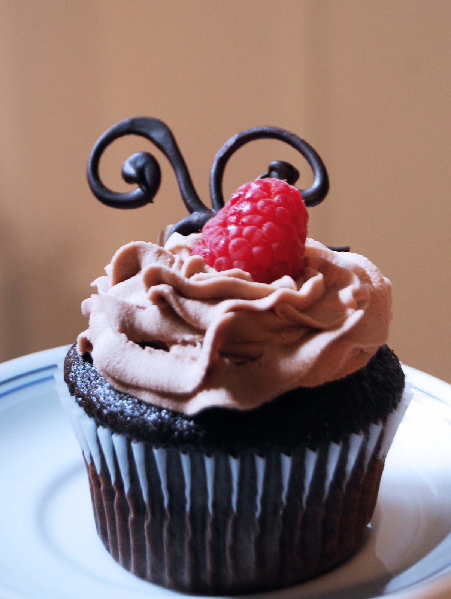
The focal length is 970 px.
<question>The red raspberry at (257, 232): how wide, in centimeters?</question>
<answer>Maybe 1.9 cm.</answer>
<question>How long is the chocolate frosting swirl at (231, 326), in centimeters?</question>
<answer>5.8 cm or so.</answer>
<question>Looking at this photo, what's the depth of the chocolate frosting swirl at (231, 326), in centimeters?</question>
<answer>Maybe 17.8 cm.</answer>
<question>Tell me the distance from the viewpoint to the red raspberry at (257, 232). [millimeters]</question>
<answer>Estimated at 186 mm.</answer>
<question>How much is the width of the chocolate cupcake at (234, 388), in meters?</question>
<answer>0.066 m wide.</answer>
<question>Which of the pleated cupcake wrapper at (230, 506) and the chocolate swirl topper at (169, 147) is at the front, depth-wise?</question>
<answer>Closer: the pleated cupcake wrapper</answer>
